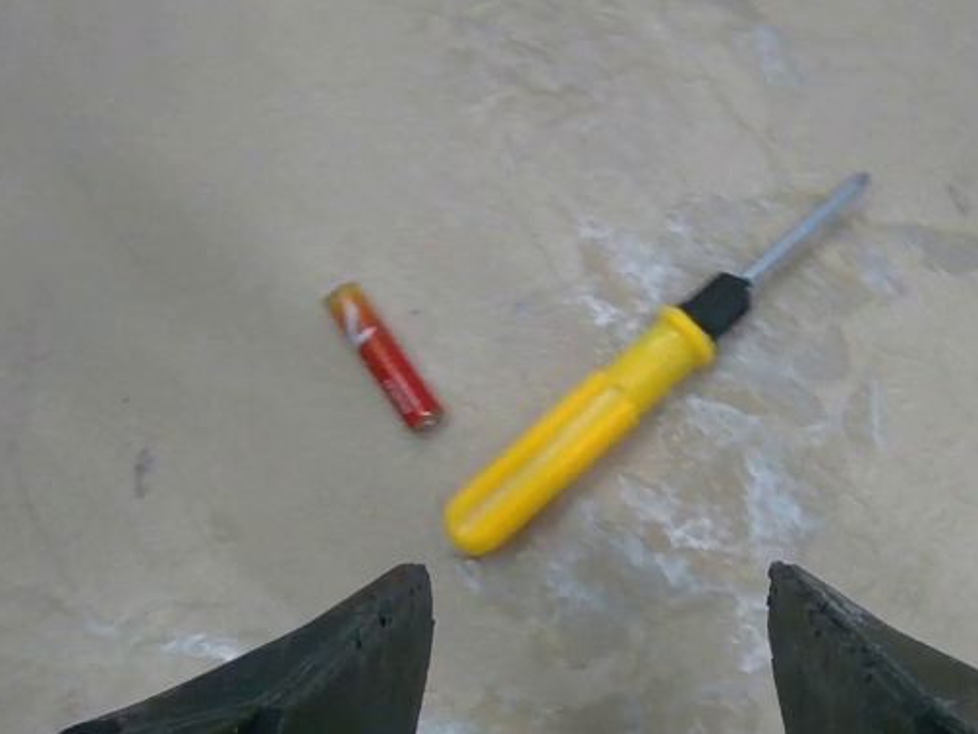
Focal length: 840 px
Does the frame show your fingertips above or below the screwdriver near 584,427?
Below

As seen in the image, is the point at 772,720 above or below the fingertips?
Below

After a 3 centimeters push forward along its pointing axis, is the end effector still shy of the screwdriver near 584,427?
Yep

